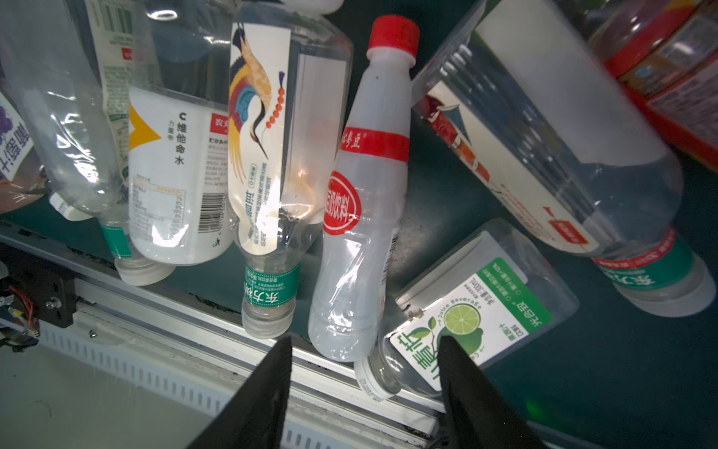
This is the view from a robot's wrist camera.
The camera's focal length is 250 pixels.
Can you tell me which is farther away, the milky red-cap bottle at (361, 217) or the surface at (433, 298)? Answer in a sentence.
In terms of distance to the camera, between the milky red-cap bottle at (361, 217) and the surface at (433, 298) the larger belongs to the surface at (433, 298).

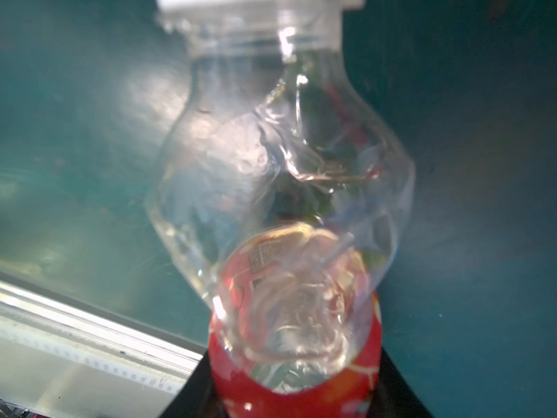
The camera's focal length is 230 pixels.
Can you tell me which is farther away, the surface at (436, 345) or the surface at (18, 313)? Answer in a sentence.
In terms of distance to the camera, between the surface at (436, 345) and the surface at (18, 313) the larger belongs to the surface at (18, 313).

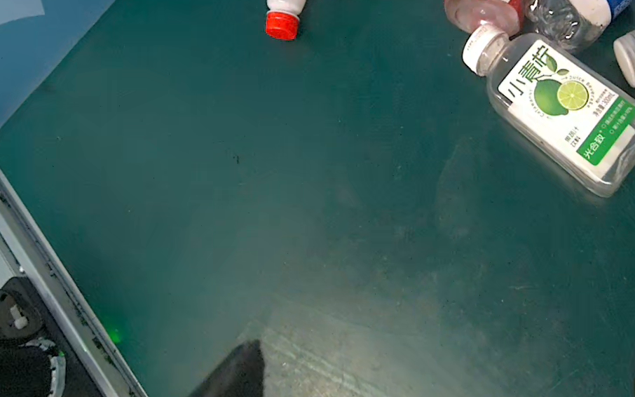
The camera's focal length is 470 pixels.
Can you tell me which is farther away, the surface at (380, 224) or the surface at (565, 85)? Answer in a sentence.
In terms of distance to the camera, between the surface at (380, 224) and the surface at (565, 85) the larger belongs to the surface at (380, 224).

